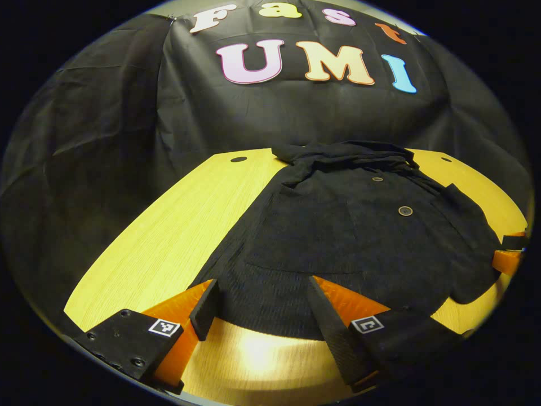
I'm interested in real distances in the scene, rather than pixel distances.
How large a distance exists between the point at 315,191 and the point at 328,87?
0.622 metres

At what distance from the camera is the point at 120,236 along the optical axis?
0.211 m

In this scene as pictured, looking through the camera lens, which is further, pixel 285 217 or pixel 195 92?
pixel 195 92

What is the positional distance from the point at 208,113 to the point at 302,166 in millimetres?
595

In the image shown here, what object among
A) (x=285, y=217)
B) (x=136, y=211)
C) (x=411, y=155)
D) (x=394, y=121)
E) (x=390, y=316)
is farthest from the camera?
(x=394, y=121)

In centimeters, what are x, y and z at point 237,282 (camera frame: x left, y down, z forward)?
(2.9, 8.1, 14.4)

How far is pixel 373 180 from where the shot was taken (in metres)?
0.282

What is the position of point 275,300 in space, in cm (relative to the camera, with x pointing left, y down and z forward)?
(-0.5, 8.9, 12.5)

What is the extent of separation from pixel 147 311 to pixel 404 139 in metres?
1.022

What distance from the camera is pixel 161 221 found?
24.6 cm

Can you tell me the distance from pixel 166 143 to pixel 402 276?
2.995 ft

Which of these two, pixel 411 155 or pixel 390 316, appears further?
pixel 411 155

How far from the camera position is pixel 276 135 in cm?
69.0

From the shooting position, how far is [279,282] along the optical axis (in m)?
0.140

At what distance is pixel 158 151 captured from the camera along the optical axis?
64.8 cm

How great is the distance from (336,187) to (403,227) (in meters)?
0.134

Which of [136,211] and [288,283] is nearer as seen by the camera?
[288,283]

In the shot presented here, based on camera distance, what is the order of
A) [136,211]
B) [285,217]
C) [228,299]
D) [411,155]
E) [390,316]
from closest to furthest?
1. [390,316]
2. [228,299]
3. [285,217]
4. [411,155]
5. [136,211]

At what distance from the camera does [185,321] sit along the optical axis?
70 millimetres

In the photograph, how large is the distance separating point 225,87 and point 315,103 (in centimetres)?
38.9

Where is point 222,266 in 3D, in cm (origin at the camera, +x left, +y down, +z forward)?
(4.7, 7.1, 16.1)

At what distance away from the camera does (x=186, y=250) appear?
0.189 m

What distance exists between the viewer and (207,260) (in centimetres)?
17.1
